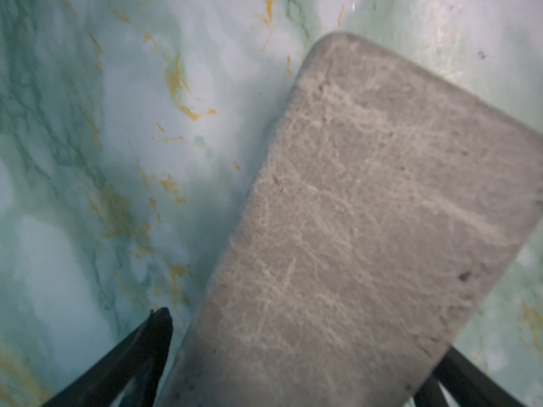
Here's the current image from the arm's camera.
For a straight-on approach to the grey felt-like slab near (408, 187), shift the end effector 2.9 cm right and 6.5 cm up.
